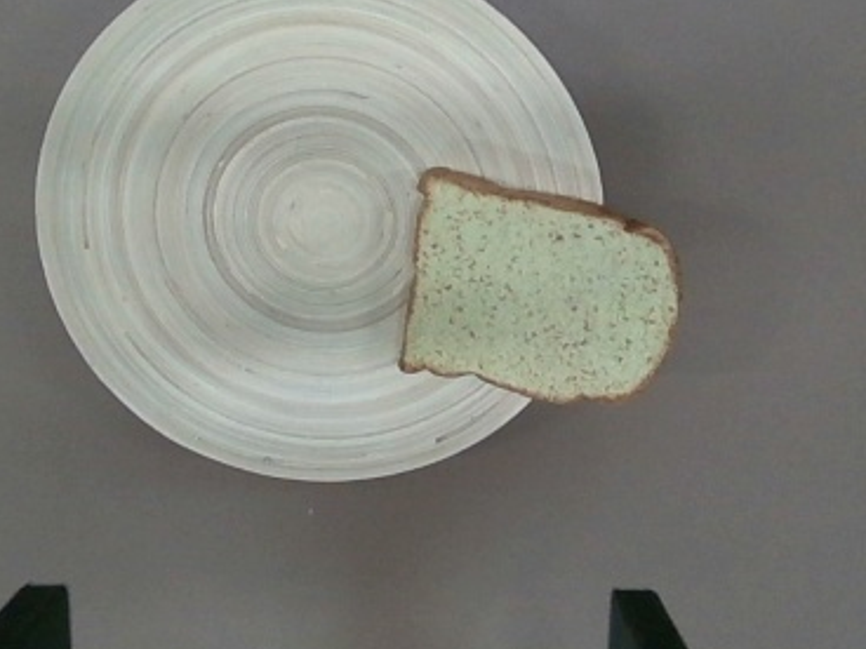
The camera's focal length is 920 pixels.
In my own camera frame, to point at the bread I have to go up.
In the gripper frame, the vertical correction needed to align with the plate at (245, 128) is 4.1 inches up.
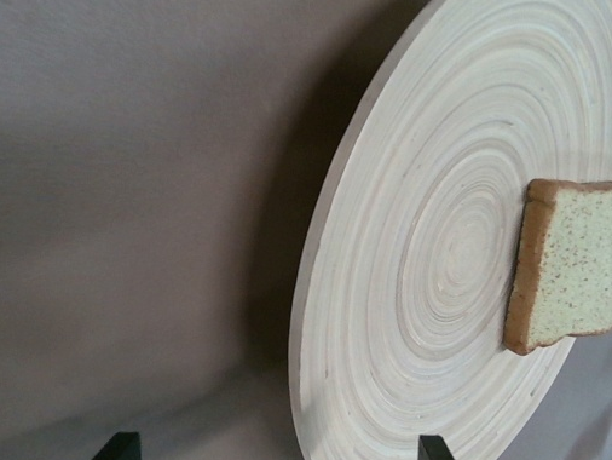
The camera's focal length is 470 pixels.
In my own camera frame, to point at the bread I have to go up.
